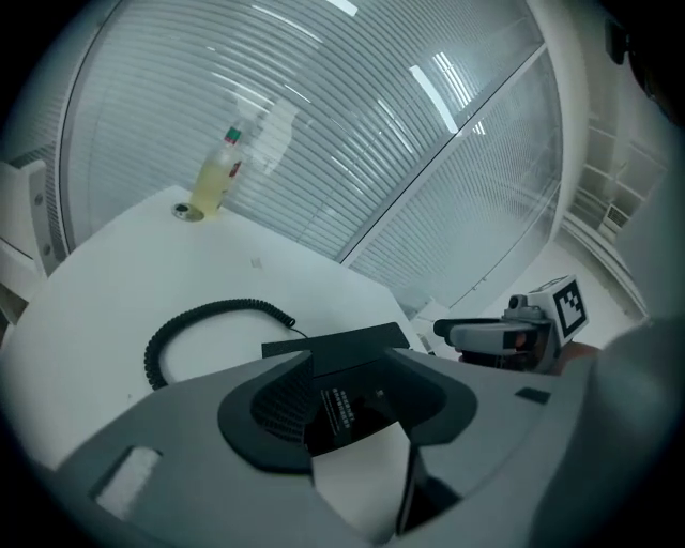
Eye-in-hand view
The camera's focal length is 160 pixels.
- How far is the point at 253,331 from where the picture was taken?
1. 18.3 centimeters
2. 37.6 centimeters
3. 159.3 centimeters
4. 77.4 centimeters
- 1.
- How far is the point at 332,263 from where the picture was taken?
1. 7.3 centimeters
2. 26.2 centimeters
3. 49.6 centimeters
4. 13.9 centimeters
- 3.
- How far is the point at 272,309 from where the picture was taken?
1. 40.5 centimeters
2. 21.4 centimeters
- 2.
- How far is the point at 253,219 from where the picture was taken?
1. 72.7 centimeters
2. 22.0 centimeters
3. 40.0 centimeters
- 3.
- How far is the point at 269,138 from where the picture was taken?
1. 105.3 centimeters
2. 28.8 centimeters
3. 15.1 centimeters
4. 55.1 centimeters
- 2.
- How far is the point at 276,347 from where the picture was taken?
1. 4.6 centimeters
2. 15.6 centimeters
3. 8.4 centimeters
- 2.
